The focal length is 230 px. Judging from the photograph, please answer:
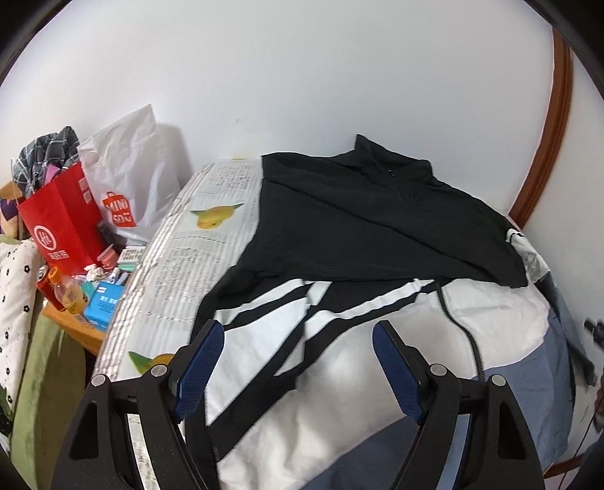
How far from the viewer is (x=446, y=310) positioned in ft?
0.775

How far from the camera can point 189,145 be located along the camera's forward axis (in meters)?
0.449

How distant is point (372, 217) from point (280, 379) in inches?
10.43

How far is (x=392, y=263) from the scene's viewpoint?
0.892 ft

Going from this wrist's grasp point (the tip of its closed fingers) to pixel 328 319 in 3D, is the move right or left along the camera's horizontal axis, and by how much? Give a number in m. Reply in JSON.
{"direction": "right", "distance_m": 0.027}

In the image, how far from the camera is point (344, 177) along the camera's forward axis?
1.379ft

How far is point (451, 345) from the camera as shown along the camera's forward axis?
0.190 m

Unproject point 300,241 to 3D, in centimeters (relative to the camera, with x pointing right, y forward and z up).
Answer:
(0.1, 28.9, 2.3)

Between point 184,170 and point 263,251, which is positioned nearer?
point 263,251

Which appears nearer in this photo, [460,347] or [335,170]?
[460,347]

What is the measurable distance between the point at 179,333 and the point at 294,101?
1.468ft

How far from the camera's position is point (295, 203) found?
1.129ft

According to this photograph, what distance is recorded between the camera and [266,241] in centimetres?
28.4

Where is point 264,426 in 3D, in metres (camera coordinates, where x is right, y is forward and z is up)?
(-0.024, 0.128, -0.113)

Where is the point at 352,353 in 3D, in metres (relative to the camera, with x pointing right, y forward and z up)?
(0.044, 0.181, -0.078)

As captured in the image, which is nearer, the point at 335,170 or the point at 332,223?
the point at 332,223

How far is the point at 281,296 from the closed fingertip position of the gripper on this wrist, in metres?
0.102

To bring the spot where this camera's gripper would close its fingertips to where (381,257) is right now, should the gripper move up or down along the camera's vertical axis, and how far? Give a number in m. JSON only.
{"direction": "up", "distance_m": 0.038}

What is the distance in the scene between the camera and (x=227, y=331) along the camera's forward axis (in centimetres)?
19.2

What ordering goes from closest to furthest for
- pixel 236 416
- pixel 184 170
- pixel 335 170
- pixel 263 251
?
pixel 236 416 < pixel 263 251 < pixel 335 170 < pixel 184 170

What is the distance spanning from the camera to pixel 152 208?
43.6cm

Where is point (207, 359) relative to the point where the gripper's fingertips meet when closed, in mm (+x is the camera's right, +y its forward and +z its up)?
(-38, -45, -6)

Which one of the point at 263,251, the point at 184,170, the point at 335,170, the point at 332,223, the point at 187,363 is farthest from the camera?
the point at 184,170

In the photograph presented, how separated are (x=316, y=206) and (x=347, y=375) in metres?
0.247

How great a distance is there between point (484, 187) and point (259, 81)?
63.4cm

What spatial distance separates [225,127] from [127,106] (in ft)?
0.907

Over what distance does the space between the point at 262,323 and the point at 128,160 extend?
43.1 cm
